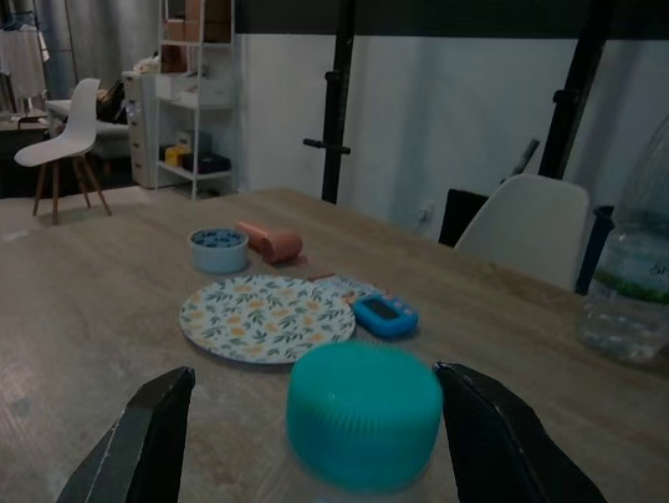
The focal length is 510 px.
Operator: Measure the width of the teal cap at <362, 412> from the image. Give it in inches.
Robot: Around 1.1 in
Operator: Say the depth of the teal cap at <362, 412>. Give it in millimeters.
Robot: Around 90 mm
